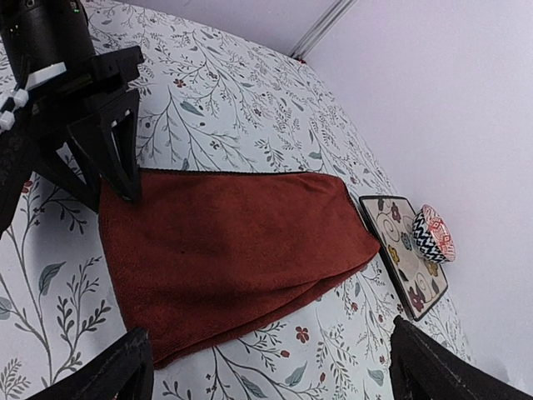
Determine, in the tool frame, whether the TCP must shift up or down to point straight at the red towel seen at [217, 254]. down
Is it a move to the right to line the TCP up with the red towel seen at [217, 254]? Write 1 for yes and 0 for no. 0
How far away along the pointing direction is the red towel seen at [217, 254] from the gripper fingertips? 124 mm
